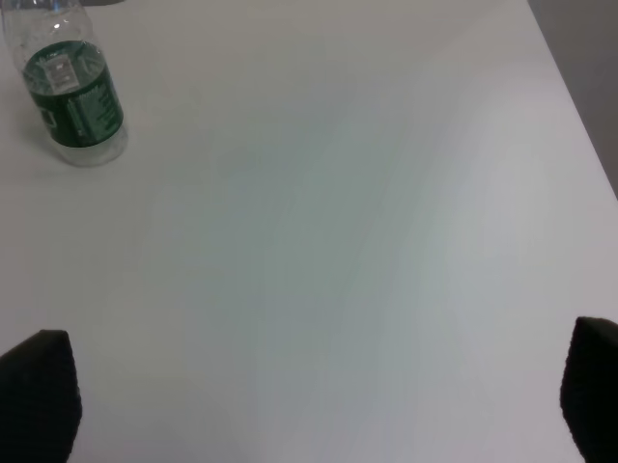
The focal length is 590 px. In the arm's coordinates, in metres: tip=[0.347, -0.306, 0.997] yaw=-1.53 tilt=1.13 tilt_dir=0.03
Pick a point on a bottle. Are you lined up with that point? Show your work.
Bottle: at (72, 96)
Spot straight below the gripper: below the picture
Offset right in the picture: about -0.144 m
Offset up in the picture: about 0.266 m
Picture right, in the arm's axes = (cos(yaw), sin(yaw)) = (cos(-1.53), sin(-1.53)) = (0.041, -0.999)
Picture up, in the arm's axes = (-sin(yaw), cos(yaw)) = (0.999, 0.041)
Move = offset right * picture right + offset up * picture up = -0.144 * (0.041, -0.999) + 0.266 * (0.999, 0.041) = (0.260, 0.155) m
New position = tip + move = (0.347, -0.306) + (0.260, 0.155) = (0.607, -0.151) m
Distance to move = sqrt(0.260^2 + 0.155^2) = 0.303 m
Lined up (within 0.02 m)? 0.303 >= 0.02, so no
